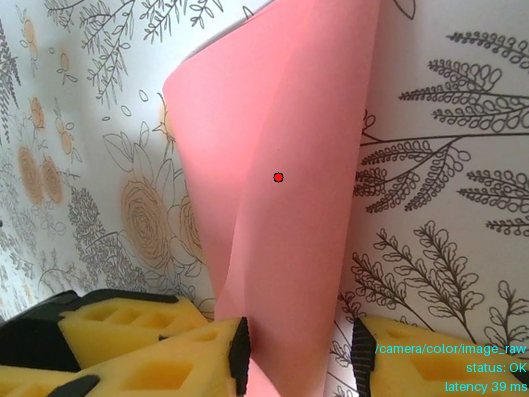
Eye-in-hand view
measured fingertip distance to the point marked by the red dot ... 4 cm.
